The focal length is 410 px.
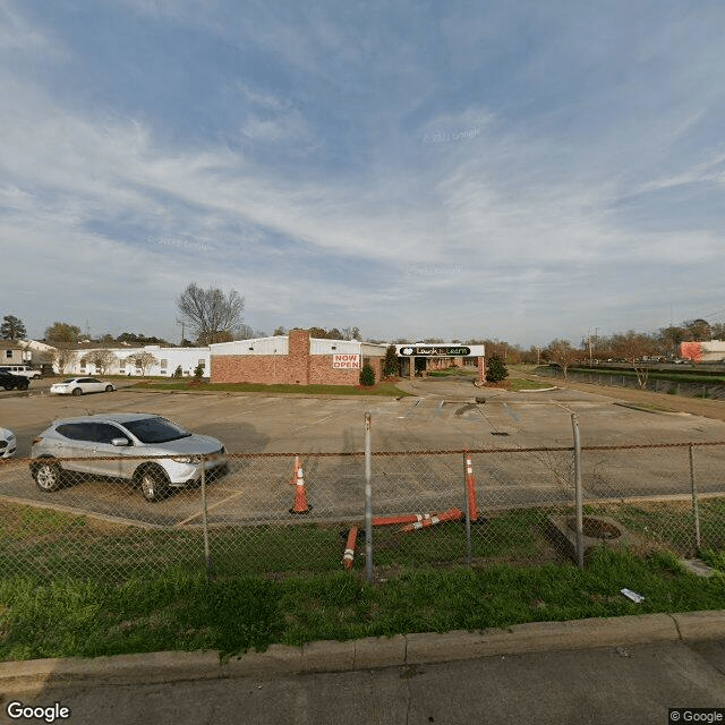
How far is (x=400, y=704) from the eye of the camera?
3078mm

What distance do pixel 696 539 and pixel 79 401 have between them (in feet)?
103

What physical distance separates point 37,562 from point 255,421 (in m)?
13.2

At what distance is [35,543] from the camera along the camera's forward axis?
224 inches

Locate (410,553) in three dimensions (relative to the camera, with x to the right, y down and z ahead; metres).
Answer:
(0.63, 2.48, 5.39)

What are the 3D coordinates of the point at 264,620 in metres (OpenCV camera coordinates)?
(-0.89, 2.35, 3.78)

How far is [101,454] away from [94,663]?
5.53 metres

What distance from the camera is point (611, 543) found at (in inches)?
203

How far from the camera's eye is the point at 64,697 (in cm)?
320

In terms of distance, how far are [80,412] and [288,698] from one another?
23.4 metres

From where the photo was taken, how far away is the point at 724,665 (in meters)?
3.40

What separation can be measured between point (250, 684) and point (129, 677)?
999mm

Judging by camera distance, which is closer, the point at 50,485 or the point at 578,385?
the point at 50,485

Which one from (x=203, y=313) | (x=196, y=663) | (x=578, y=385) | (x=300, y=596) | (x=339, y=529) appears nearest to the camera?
(x=196, y=663)

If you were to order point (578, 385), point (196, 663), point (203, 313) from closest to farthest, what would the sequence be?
point (196, 663)
point (578, 385)
point (203, 313)

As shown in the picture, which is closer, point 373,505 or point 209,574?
point 209,574

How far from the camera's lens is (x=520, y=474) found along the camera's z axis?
371 inches

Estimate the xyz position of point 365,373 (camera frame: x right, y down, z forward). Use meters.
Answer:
(0.24, 0.90, 34.66)

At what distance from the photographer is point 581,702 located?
10.1ft

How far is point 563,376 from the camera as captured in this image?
62.4 m

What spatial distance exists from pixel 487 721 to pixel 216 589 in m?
2.73

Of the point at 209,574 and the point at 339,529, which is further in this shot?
the point at 339,529

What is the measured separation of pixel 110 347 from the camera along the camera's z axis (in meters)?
69.8
